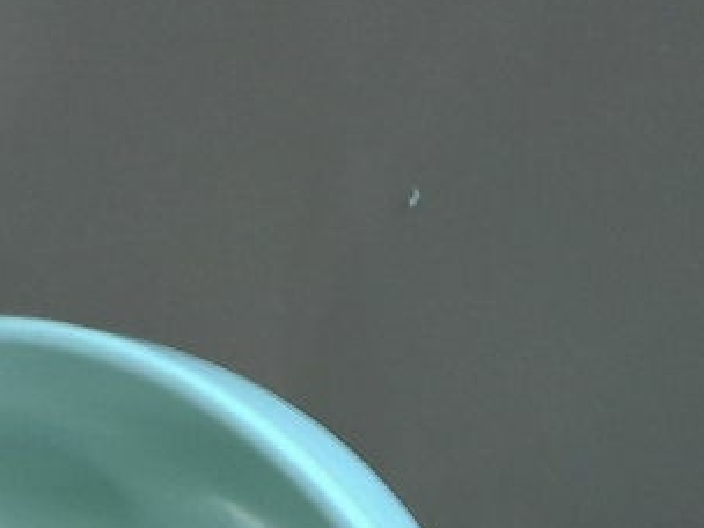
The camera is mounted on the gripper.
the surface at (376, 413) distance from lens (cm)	23.0
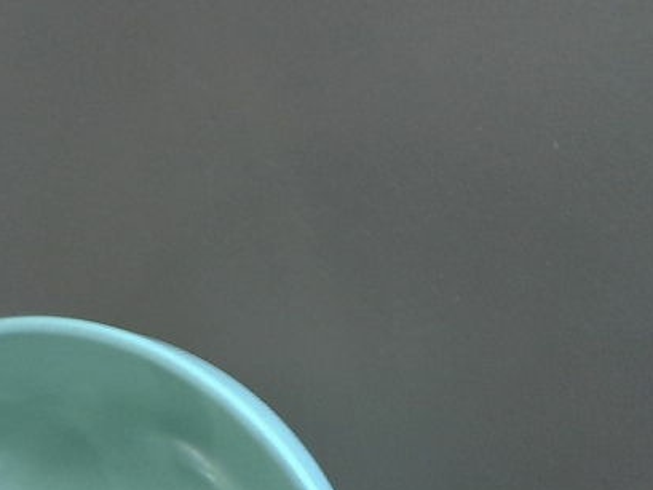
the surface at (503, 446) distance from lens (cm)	18.0
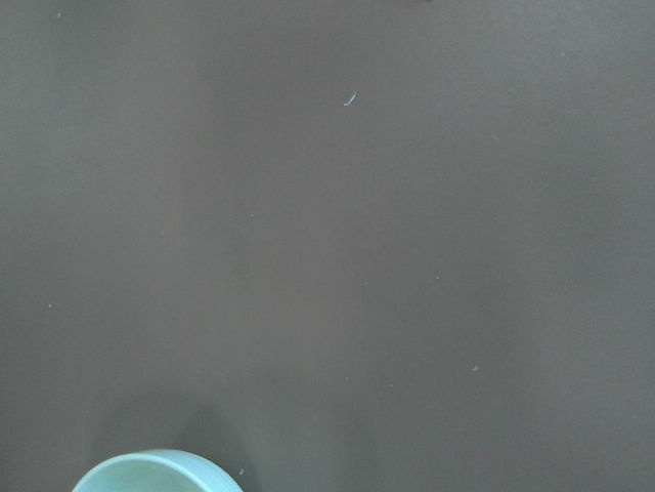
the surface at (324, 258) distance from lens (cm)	31.1
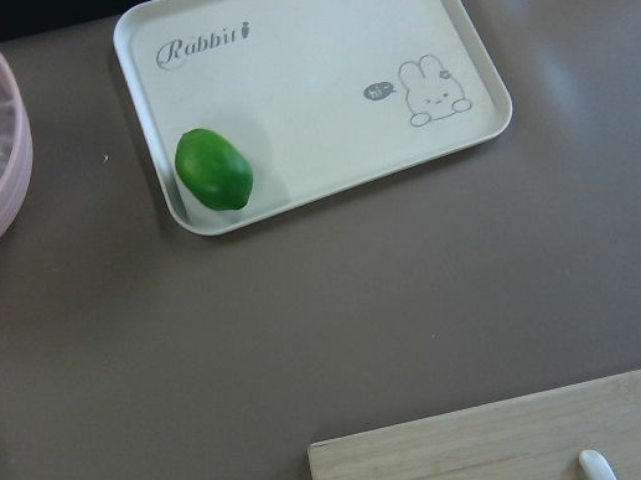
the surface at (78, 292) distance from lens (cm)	44.3
